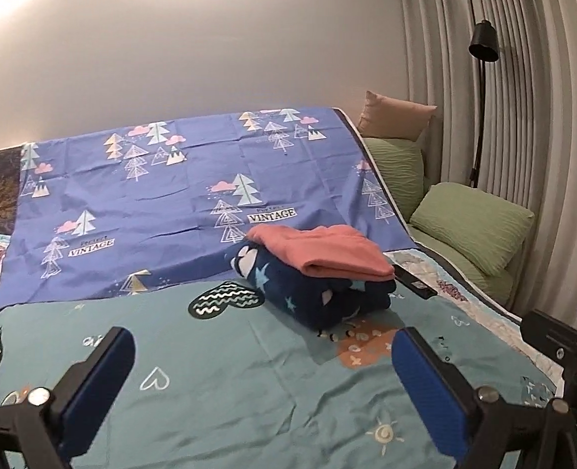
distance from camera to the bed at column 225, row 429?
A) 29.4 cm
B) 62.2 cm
A) 29.4 cm

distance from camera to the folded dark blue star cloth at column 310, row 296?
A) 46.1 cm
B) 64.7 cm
A) 46.1 cm

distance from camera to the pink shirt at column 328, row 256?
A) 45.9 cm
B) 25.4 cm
A) 45.9 cm

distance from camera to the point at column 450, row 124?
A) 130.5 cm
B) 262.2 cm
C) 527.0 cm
A) 130.5 cm

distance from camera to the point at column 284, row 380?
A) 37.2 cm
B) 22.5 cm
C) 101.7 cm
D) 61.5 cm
A) 37.2 cm

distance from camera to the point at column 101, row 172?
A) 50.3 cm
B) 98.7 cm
B) 98.7 cm

